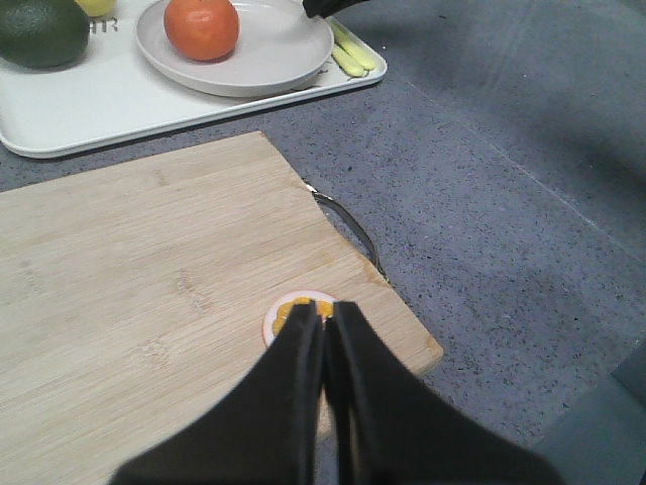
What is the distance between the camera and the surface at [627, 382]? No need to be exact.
13 in.
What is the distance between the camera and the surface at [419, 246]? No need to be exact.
15 in.
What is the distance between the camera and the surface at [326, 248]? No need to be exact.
14 in.
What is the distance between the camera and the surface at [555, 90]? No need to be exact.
24 in.
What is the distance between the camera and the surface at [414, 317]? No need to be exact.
12 in.
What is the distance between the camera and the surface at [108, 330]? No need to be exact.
11 in.
